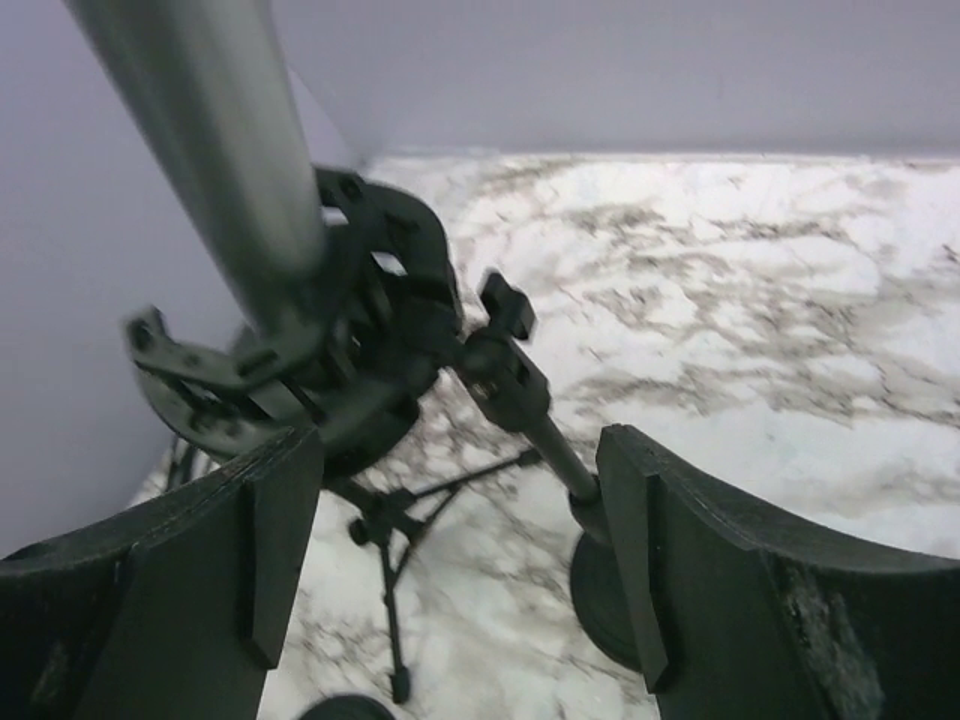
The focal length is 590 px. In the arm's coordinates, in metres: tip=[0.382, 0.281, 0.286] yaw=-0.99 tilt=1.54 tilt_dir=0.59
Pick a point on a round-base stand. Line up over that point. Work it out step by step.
Round-base stand: at (597, 596)
Where the gripper would land: (670, 654)
Gap right in the picture ≈ -0.035 m
Gap up in the picture ≈ 0.035 m
Picture right, in the arm's axes = (cos(yaw), sin(yaw)) = (cos(-0.99), sin(-0.99)) = (0.549, -0.836)
Picture up, in the arm's axes = (-sin(yaw), cos(yaw)) = (0.836, 0.549)
Move = gap right × picture right + gap up × picture up = -0.035 × (0.549, -0.836) + 0.035 × (0.836, 0.549) = (0.010, 0.048) m
Target = tip + move = (0.382, 0.281) + (0.010, 0.048) = (0.392, 0.329) m
Distance to move = √(0.010² + 0.048²) = 0.049 m
Lined up already (within 0.02 m)? 0.049 ≥ 0.02, so no
